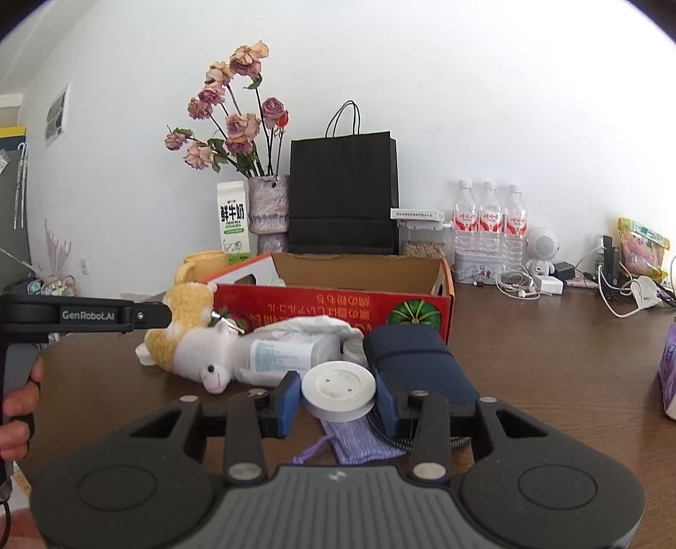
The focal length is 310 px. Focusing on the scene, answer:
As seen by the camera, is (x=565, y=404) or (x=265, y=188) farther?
(x=265, y=188)

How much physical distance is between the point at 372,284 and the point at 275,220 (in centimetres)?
33.4

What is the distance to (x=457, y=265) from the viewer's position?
0.63 m

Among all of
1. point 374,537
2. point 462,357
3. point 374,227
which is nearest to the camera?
point 374,537

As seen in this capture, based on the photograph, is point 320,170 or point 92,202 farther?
point 92,202

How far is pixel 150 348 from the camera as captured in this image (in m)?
0.28

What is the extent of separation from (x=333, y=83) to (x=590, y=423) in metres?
0.89

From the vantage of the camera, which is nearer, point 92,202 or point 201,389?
point 201,389

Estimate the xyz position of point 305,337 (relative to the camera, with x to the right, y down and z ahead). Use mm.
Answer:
(-29, 29, 275)

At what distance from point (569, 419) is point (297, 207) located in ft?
2.26

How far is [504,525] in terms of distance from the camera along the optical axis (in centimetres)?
3.7

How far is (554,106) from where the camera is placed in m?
0.54

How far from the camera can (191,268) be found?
21.53 inches

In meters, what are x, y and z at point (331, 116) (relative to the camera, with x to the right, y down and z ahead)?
(-0.019, -0.503, 0.729)

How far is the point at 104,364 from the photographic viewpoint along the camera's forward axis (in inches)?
12.37

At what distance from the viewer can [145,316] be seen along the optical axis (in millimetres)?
164

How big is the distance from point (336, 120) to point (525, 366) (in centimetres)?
71.8

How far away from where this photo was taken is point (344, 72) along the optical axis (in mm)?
676

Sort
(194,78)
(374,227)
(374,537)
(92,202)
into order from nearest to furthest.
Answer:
1. (374,537)
2. (374,227)
3. (194,78)
4. (92,202)

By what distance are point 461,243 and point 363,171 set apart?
28.0 cm

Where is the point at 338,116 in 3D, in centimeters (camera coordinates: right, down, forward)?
(-0.1, -48.8, 70.9)

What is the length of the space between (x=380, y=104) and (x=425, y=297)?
24.74 inches

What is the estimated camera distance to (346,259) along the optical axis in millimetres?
558
